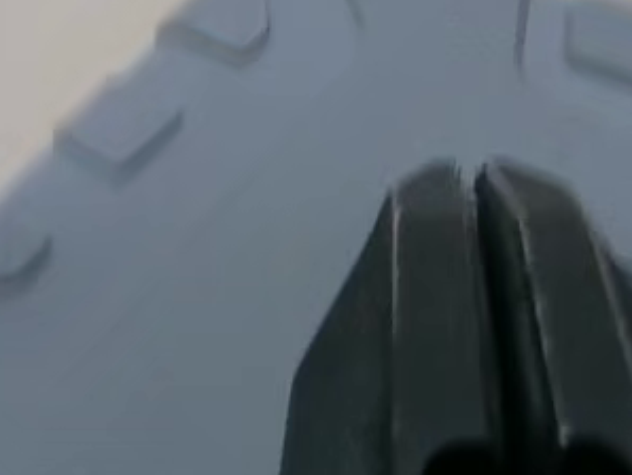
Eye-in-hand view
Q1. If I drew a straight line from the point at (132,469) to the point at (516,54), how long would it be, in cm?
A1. roughly 7.4 cm

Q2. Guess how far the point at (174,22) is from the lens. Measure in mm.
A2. 151 mm or so.

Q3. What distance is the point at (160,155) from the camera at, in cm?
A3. Depth: 13.1 cm.

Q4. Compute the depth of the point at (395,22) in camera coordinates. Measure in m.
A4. It's 0.124 m away.

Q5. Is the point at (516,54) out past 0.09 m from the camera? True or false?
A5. True

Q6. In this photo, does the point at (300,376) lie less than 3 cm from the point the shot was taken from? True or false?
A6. False

